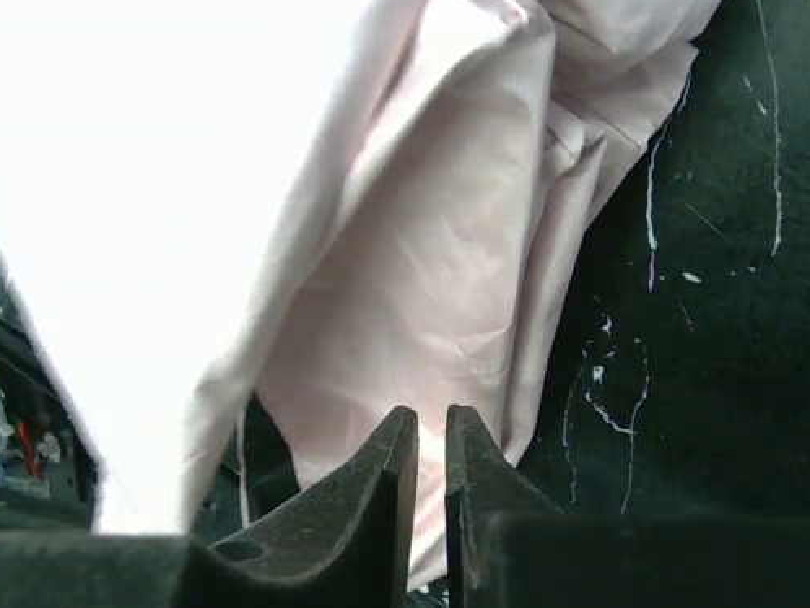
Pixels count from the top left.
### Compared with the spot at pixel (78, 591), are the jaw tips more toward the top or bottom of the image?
Top.

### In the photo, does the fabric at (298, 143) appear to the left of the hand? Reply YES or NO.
YES.

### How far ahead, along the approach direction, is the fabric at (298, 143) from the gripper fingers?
0.5 inches.

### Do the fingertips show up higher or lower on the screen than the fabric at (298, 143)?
Lower.

